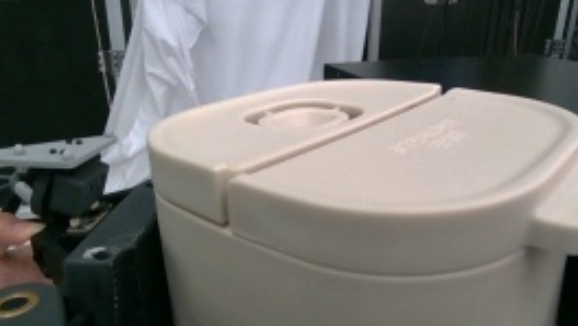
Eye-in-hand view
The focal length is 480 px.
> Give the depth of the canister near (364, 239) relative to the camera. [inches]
2.0 inches
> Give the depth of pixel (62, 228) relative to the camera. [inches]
13.2 inches
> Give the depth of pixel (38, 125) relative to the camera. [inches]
65.3 inches
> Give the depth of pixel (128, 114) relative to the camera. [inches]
64.4 inches
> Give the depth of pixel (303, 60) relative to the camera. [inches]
70.4 inches
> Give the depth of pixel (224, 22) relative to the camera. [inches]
68.3 inches
